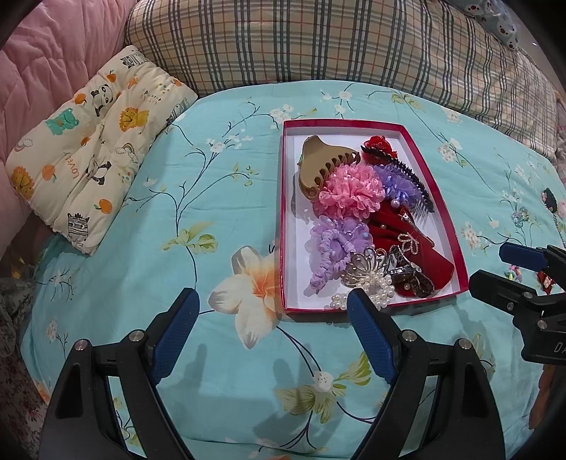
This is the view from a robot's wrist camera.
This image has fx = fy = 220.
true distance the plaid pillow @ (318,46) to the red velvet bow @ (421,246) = 41.6 cm
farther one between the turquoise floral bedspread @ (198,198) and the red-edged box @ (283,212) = the turquoise floral bedspread
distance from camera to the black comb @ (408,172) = 23.9 cm
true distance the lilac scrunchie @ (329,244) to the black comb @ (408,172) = 15.8 cm
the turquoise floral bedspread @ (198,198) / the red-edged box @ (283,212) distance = 13.0 cm
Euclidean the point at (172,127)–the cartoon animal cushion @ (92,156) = 17.3 cm
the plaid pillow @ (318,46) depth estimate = 31.7 cm
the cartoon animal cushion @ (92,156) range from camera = 26.6 cm
